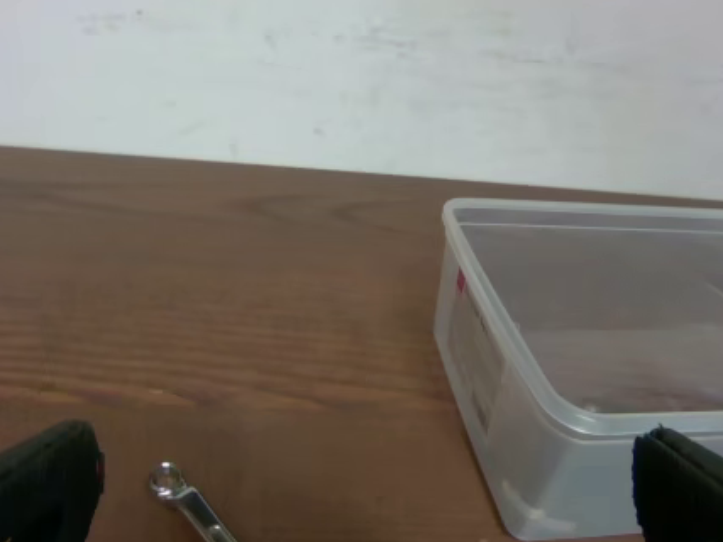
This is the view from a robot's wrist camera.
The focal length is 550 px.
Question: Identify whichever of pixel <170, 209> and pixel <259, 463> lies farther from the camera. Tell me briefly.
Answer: That would be pixel <170, 209>.

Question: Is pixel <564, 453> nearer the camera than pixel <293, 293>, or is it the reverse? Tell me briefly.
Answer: Should be pixel <564, 453>.

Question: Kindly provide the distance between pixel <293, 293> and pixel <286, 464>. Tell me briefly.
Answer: roughly 6.0 in

